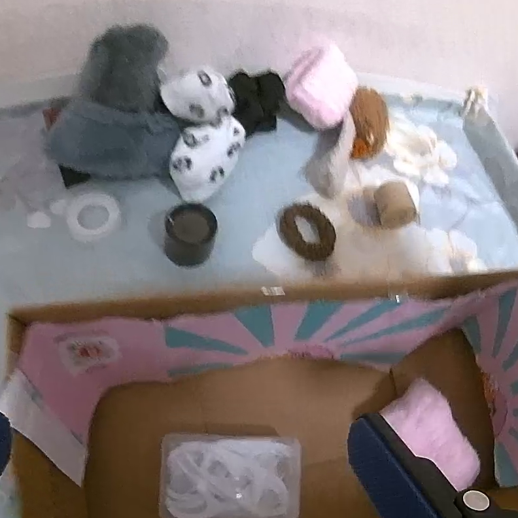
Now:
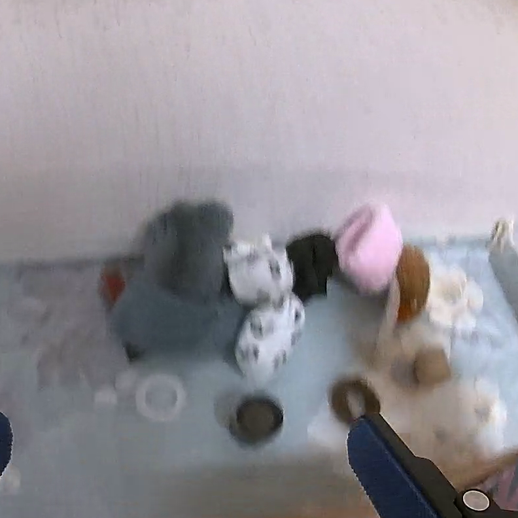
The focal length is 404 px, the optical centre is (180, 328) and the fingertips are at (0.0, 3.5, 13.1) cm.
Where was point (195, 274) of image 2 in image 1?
[126, 91]
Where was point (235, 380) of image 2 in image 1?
[170, 198]
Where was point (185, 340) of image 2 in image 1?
[119, 161]
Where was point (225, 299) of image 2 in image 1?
[158, 116]
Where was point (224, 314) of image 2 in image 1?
[158, 133]
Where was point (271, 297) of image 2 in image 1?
[205, 113]
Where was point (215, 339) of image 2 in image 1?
[150, 159]
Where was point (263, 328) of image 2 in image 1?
[198, 141]
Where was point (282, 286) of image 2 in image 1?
[217, 101]
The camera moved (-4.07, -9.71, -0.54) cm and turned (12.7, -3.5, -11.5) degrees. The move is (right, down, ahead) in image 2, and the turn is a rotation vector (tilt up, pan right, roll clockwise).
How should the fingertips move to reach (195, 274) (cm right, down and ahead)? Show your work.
Same point in image 1: (126, 91)
Lens distortion: too large to triangulate
Depth ≈ 29.2 cm
Right of the camera = (x - centre x) · depth / focal length = (195 - 180) · 29.2 / 404 = 1.1 cm
Down from the camera = (y - centre y) · depth / focal length = (274 - 328) · 29.2 / 404 = -3.9 cm
Offset = (right, down, depth) - fingertips = (1.1, -3.9, 29.2) - (0.0, 3.5, 13.1) = (1.1, -7.4, 16.1) cm
Between the fingers? no
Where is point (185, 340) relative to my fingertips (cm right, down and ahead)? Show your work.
Same point in image 1: (119, 161)
Lens distortion: too large to triangulate
Depth ≈ 31.6 cm
Right of the camera = (x - centre x) · depth / focal length = (185 - 180) · 31.6 / 404 = 0.4 cm
Down from the camera = (y - centre y) · depth / focal length = (340 - 328) · 31.6 / 404 = 0.9 cm
Offset = (right, down, depth) - fingertips = (0.4, 0.9, 31.6) - (0.0, 3.5, 13.1) = (0.4, -2.6, 18.5) cm
Between the fingers? no
